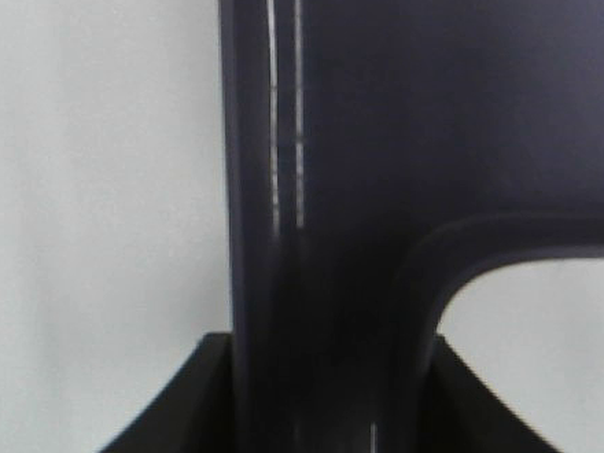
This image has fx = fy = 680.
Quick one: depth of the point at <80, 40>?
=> Roughly 18.6 cm
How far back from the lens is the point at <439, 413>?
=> Roughly 9.8 cm
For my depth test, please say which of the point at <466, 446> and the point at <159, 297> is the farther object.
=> The point at <159, 297>
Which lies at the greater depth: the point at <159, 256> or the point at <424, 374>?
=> The point at <159, 256>
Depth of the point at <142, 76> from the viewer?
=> Roughly 18.8 cm
